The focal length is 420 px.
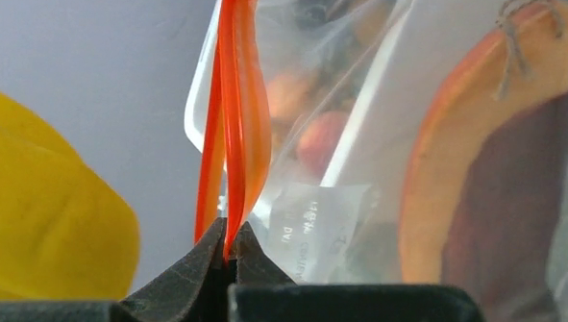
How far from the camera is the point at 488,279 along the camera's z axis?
0.301 metres

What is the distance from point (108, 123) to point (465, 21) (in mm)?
506

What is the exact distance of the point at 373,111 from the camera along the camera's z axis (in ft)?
0.882

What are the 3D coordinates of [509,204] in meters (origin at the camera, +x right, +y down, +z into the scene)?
(0.157, 0.031, 0.303)

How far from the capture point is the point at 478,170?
30.6 cm

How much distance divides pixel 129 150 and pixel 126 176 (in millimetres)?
43

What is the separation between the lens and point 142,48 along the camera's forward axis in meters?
0.618

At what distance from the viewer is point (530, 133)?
307mm

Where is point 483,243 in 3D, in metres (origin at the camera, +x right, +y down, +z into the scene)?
(0.139, 0.058, 0.302)

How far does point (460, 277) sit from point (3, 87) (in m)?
0.586

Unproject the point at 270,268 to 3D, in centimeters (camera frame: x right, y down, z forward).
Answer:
(-0.3, 2.5, 9.5)

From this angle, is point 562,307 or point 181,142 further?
point 181,142

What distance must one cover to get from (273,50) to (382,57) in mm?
273

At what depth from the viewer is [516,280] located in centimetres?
30.0

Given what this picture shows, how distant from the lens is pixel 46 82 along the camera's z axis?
560 mm

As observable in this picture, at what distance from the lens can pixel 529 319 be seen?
0.977 ft

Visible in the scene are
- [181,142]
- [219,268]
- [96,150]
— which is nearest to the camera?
[219,268]

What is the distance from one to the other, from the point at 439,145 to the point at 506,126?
0.160 ft

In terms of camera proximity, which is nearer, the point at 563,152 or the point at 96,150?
the point at 563,152

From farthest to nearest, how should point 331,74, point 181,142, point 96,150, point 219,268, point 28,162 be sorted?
point 181,142, point 96,150, point 331,74, point 28,162, point 219,268

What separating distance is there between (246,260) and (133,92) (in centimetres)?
58.5

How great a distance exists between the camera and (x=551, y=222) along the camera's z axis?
0.301 m

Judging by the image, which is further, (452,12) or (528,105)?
(528,105)
